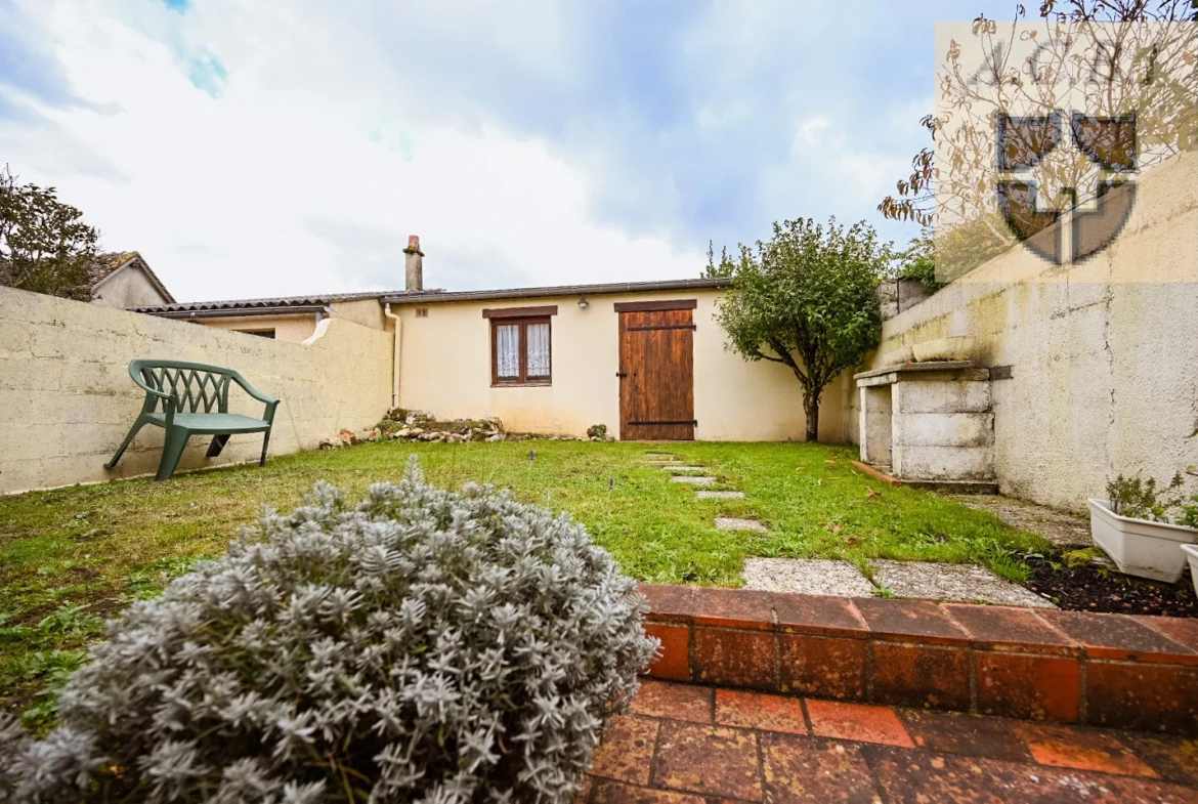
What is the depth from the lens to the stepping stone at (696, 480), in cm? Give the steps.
Edge pixels: (671, 480), (715, 481)
Physical span across the line of sight ≈ 33.6 cm
Span in the image = sqrt((715 - 671)^2 + (481 - 480)^2) = 44 px
Focal length ≈ 460 px
Depth = focal length * physical span / span in the image = 460 * 33.6 / 44 = 351.3 cm
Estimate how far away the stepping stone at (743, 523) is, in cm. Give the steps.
Edge pixels: (714, 522), (763, 525)
Physical span across the line of sight ≈ 23.4 cm
Span in the image = sqrt((763 - 714)^2 + (525 - 522)^2) = 49 px
Depth = focal length * physical span / span in the image = 460 * 23.4 / 49 = 219.7 cm
